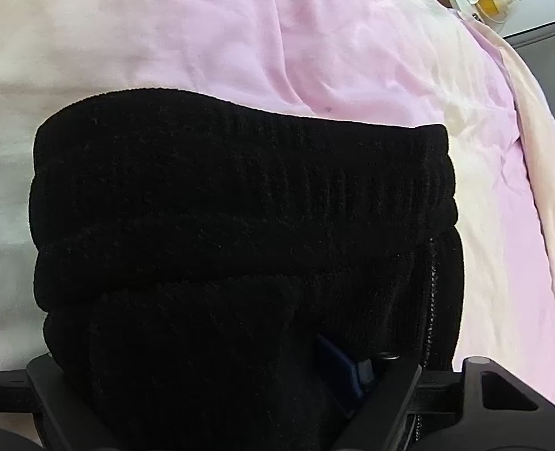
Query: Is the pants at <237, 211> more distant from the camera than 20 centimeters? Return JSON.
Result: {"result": false}
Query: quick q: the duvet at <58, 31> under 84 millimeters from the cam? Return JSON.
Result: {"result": false}
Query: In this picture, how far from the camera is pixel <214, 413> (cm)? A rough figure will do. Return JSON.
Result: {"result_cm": 8}
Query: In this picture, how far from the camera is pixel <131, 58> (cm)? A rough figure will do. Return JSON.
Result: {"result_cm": 15}
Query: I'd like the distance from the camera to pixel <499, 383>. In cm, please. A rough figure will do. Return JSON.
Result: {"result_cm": 8}
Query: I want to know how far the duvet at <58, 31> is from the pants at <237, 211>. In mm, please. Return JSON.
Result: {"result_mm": 106}
